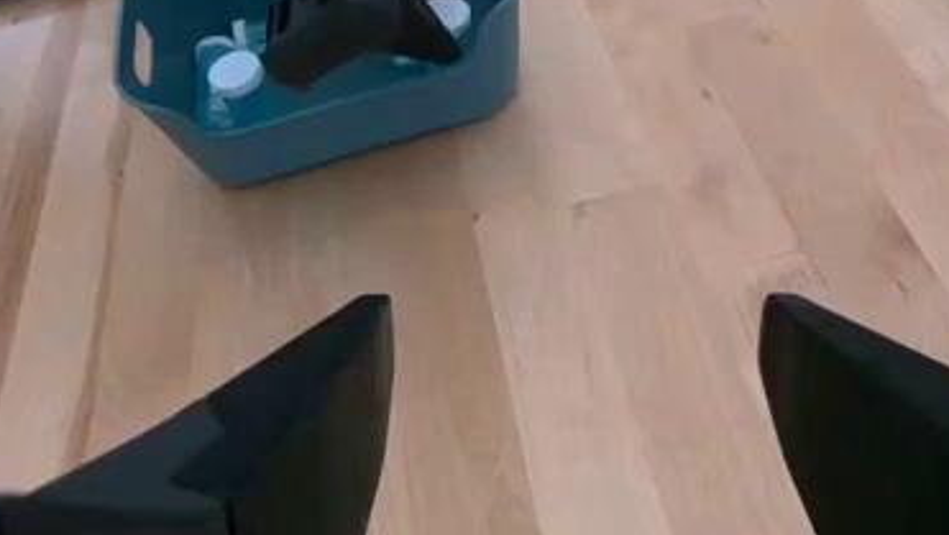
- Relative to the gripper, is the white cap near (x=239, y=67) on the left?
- Yes.
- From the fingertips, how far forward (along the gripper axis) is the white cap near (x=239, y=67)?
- 305 mm.
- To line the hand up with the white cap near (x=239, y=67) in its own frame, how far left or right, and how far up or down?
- 137 mm left, then 34 mm down.
